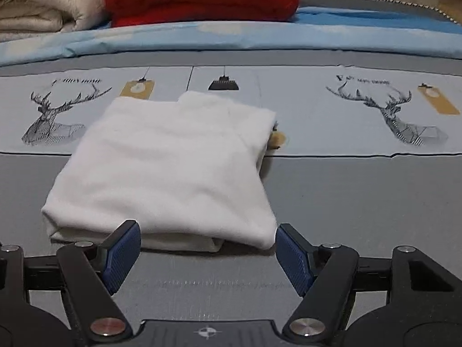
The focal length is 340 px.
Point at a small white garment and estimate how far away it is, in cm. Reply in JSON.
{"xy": [177, 167], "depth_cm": 36.6}
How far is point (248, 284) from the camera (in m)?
0.297
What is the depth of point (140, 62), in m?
0.753
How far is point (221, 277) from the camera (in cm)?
30.5
